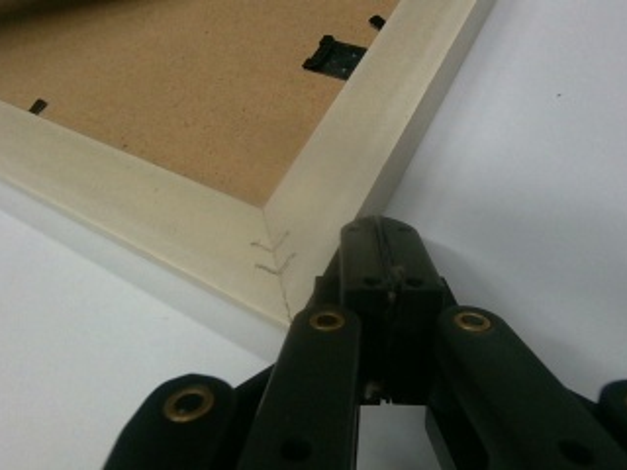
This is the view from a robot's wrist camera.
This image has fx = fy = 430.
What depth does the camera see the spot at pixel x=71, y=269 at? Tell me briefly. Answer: The spot at pixel x=71, y=269 appears at a camera distance of 12 centimetres.
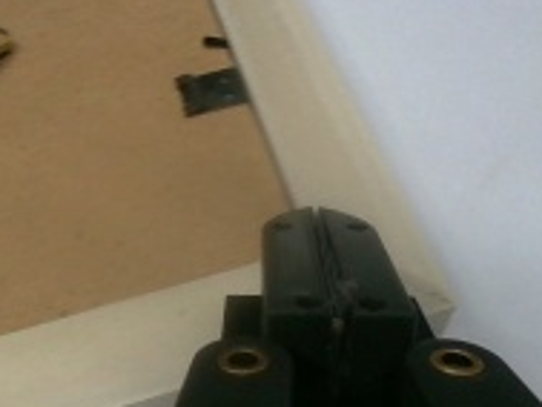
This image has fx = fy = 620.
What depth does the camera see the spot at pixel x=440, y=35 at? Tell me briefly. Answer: The spot at pixel x=440, y=35 appears at a camera distance of 20 centimetres.
